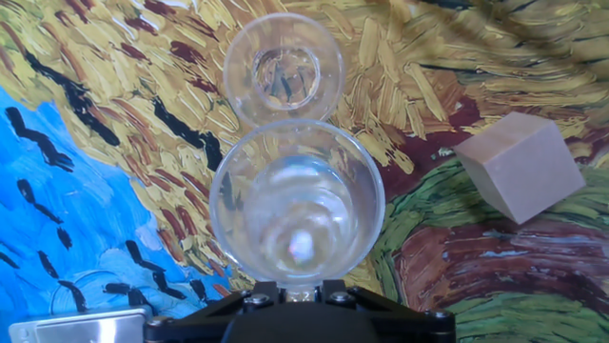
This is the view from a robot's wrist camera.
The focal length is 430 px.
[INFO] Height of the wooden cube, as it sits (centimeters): 5.9
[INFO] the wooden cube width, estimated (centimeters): 7.6
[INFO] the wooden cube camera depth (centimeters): 31.9
